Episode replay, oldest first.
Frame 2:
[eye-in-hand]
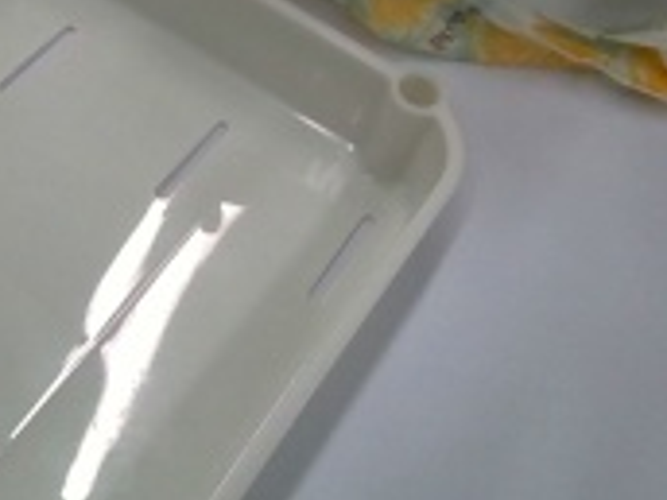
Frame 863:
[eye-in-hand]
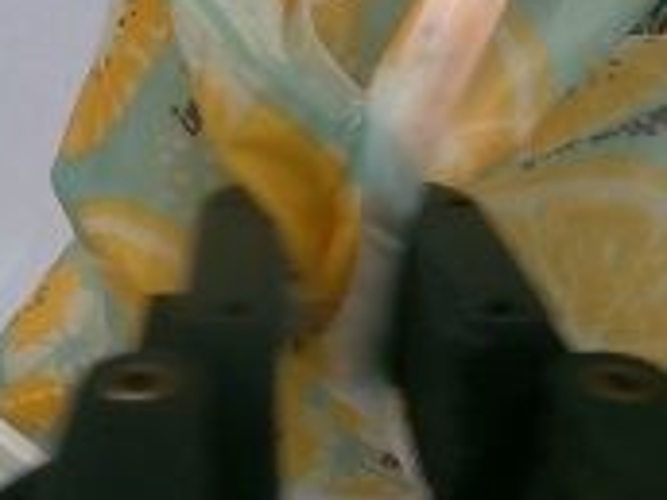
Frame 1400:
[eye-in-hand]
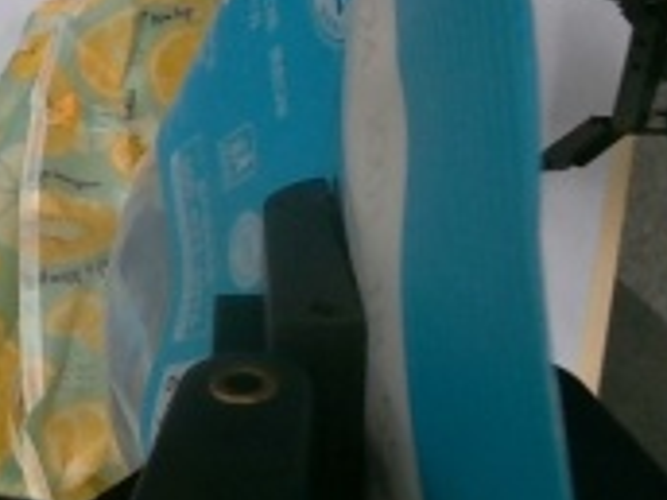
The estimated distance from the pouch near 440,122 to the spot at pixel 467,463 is 29 millimeters.
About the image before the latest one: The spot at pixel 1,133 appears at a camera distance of 267 millimeters.
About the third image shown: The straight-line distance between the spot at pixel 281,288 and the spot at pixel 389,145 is 18 millimeters.
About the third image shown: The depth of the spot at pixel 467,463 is 71 millimeters.
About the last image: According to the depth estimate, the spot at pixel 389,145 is 83 millimeters from the camera.
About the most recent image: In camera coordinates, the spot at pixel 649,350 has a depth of 604 millimeters.
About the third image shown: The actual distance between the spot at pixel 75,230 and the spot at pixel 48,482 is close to 91 millimeters.
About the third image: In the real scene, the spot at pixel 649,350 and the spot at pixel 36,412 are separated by 448 millimeters, point to point.
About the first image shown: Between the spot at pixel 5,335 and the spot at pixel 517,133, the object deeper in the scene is the spot at pixel 517,133.
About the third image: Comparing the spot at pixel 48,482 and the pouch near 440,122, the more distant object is the spot at pixel 48,482.
